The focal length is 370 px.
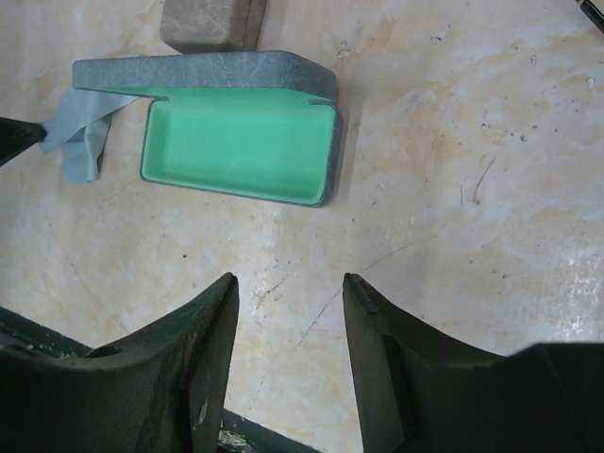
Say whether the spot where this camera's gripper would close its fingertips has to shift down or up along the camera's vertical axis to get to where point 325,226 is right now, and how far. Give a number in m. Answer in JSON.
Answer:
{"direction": "up", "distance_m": 0.022}

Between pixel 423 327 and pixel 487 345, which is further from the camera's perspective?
pixel 487 345

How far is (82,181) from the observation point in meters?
0.349

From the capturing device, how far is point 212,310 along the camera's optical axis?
0.336 feet

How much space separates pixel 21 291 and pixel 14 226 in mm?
71

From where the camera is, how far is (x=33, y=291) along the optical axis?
0.380 m

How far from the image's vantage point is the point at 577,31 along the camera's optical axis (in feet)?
0.622

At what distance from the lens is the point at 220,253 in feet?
0.922

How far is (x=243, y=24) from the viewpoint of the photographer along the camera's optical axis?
0.248m

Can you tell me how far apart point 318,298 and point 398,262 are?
0.059 metres

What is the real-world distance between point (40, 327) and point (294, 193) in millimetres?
323

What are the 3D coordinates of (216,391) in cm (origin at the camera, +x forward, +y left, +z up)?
(10.5, 2.4, -4.6)

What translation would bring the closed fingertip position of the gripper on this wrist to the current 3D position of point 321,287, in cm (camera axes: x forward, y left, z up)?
(9.7, -1.7, -1.8)

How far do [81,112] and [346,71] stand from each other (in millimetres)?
249

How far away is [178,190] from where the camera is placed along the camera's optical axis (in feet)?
0.982

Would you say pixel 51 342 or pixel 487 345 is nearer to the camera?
pixel 487 345

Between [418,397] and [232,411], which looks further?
[232,411]

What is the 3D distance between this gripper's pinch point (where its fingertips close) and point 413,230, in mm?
104

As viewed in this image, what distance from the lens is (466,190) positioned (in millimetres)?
210

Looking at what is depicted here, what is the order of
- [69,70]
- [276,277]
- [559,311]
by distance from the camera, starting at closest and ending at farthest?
[559,311] < [276,277] < [69,70]

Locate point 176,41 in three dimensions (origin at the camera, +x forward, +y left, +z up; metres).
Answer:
(0.261, 0.090, 0.133)

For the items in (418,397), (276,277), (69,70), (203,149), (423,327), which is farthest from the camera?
(69,70)

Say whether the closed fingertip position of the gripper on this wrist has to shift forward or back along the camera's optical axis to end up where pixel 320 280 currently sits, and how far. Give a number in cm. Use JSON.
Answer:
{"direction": "forward", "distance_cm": 9.8}

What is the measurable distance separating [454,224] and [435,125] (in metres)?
0.060

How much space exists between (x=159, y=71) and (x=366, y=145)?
0.420 ft

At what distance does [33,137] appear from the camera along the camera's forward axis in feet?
1.075

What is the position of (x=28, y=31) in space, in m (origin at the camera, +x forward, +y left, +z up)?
(0.390, 0.291, 0.211)
